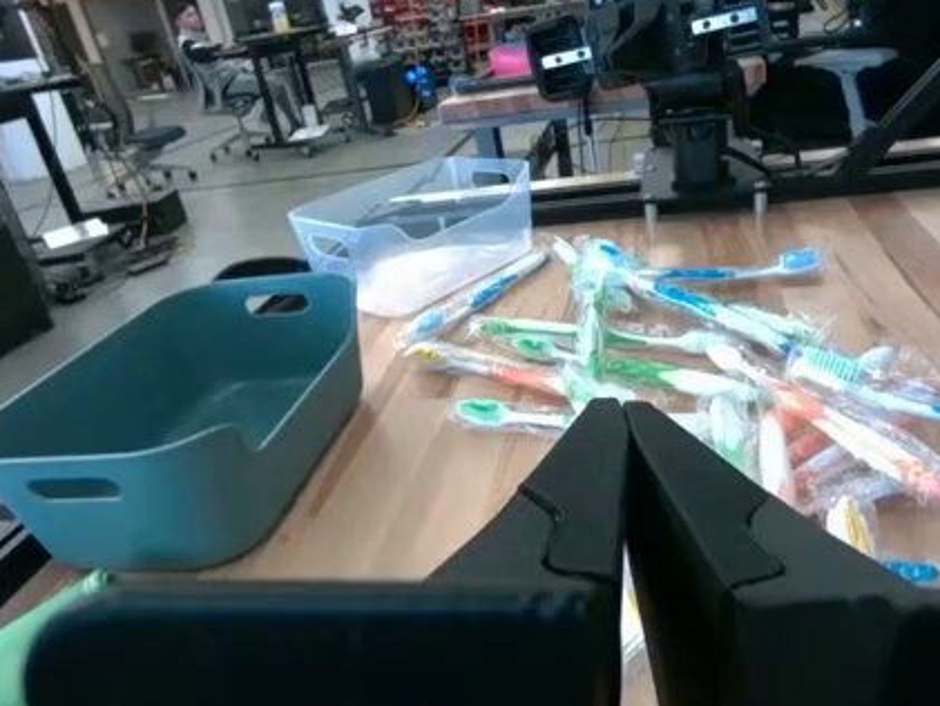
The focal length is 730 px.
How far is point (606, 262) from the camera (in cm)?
56.2
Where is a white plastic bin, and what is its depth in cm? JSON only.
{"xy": [423, 213], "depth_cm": 76.4}
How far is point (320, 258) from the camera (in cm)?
62.9
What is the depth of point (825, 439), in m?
0.348
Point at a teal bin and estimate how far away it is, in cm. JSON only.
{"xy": [148, 456], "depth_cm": 30.8}
